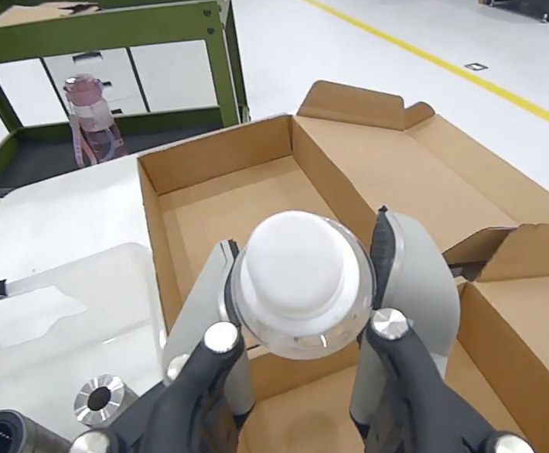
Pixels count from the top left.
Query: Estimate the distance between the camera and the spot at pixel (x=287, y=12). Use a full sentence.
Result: From the lens, the spot at pixel (x=287, y=12) is about 326 centimetres away.
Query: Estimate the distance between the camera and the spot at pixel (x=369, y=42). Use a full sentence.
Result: From the lens, the spot at pixel (x=369, y=42) is about 256 centimetres away.
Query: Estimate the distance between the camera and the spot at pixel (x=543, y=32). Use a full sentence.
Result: From the lens, the spot at pixel (x=543, y=32) is about 249 centimetres away.
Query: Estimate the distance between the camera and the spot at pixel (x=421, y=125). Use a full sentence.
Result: From the lens, the spot at pixel (x=421, y=125) is about 59 centimetres away.
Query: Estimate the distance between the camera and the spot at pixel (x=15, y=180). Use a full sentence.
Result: From the lens, the spot at pixel (x=15, y=180) is about 97 centimetres away.
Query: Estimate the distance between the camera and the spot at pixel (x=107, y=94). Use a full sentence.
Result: From the lens, the spot at pixel (x=107, y=94) is about 188 centimetres away.
